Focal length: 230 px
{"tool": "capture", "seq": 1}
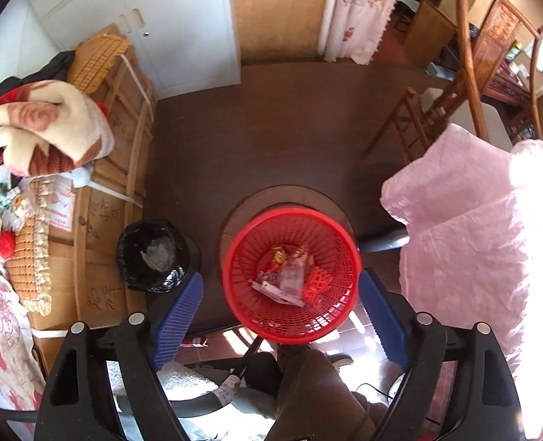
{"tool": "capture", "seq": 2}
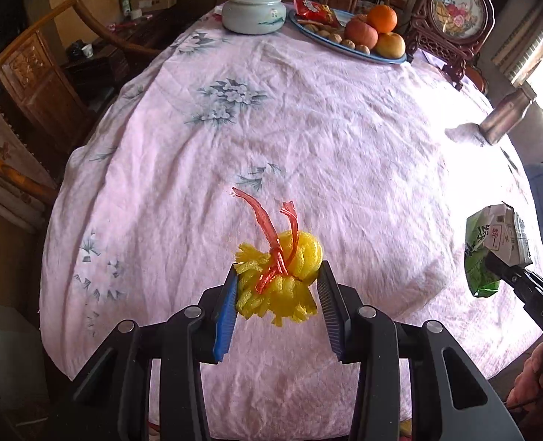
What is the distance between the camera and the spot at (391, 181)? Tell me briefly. Around 10.0 inches.
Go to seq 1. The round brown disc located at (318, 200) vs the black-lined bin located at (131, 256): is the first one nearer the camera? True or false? true
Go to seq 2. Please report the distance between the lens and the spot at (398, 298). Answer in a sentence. It's 7.8 inches away.
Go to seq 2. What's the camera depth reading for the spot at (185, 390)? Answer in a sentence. I'd estimate 1.8 inches.
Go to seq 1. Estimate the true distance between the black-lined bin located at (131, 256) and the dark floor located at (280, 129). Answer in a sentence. I'd say 33.5 inches.
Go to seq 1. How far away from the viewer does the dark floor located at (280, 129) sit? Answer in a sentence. I'd estimate 40.9 inches.
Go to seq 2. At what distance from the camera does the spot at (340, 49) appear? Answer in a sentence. I'd estimate 13.8 inches.
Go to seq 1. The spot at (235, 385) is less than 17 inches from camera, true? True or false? true
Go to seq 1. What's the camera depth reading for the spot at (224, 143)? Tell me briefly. Roughly 39.9 inches.
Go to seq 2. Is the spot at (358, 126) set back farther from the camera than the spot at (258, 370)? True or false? true
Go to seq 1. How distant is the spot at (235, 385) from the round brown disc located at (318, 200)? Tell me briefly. Estimated: 17.2 inches.
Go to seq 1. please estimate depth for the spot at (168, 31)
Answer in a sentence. The camera is 25.9 inches from the spot at (168, 31).
